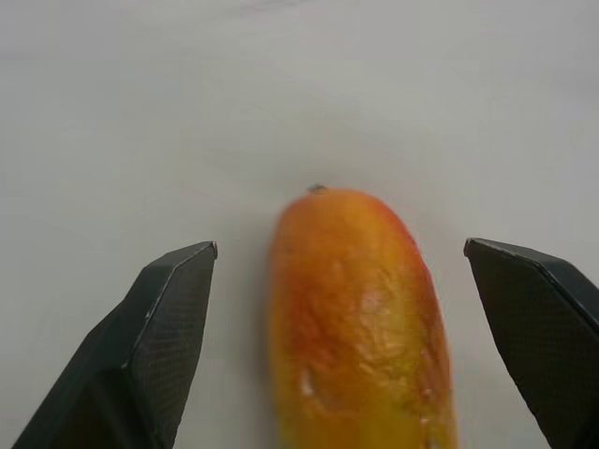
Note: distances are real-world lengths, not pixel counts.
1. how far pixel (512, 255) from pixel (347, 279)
Around 37 mm
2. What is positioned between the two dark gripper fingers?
An orange-yellow, rounded, elongated object
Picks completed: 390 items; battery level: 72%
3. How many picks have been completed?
390 items
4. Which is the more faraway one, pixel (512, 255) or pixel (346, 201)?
Pixel (346, 201)
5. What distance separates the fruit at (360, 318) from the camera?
Around 89 mm
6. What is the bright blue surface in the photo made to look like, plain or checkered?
It's not blue; it's pale grey and mostly plain.
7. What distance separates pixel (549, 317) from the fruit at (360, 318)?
Around 38 mm
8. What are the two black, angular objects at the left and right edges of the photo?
Gripper fingers
